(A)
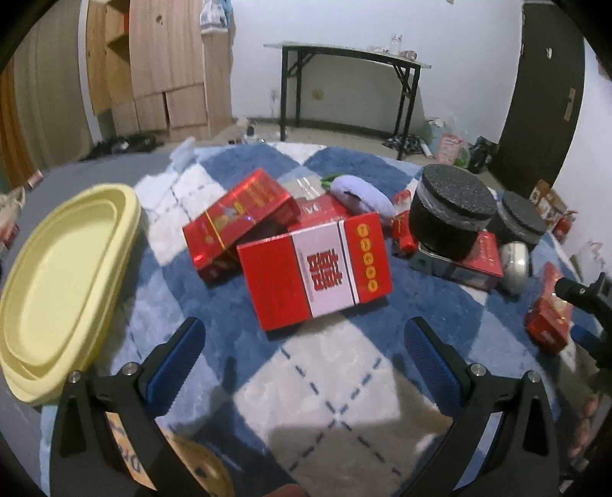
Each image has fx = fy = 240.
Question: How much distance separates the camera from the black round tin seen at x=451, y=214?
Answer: 14.1 cm.

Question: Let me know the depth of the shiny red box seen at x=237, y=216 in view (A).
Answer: 17.5 cm.

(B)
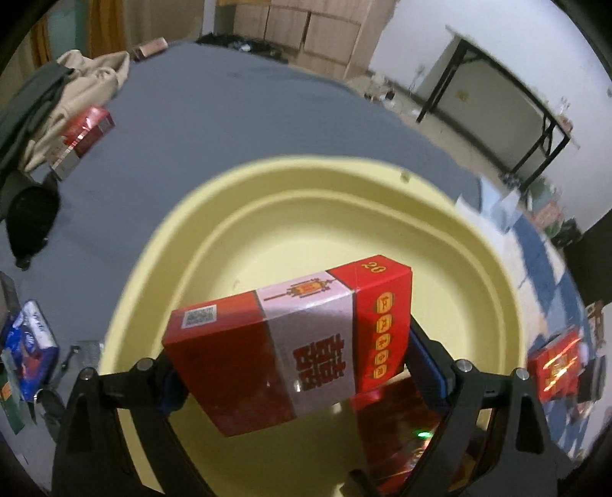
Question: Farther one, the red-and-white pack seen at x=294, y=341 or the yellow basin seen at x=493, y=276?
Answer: The yellow basin.

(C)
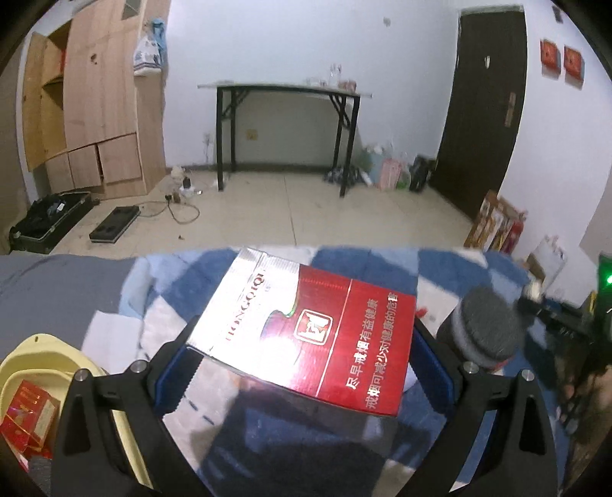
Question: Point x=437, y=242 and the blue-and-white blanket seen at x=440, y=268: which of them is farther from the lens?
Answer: Point x=437, y=242.

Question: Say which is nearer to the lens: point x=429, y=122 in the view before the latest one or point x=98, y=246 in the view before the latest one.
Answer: Point x=98, y=246 in the view before the latest one.

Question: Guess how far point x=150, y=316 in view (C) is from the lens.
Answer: 19.2 cm.

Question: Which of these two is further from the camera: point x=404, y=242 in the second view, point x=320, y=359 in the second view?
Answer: Point x=404, y=242 in the second view.

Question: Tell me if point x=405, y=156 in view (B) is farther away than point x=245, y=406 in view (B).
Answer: Yes.

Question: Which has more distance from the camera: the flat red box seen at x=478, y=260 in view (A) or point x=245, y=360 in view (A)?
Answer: The flat red box seen at x=478, y=260 in view (A).

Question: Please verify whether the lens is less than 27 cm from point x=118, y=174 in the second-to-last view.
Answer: Yes.

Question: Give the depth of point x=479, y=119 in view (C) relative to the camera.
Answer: 131.8 cm.

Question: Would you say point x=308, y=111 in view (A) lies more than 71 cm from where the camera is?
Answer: Yes.

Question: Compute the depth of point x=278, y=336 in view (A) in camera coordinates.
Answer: 15.5 cm.

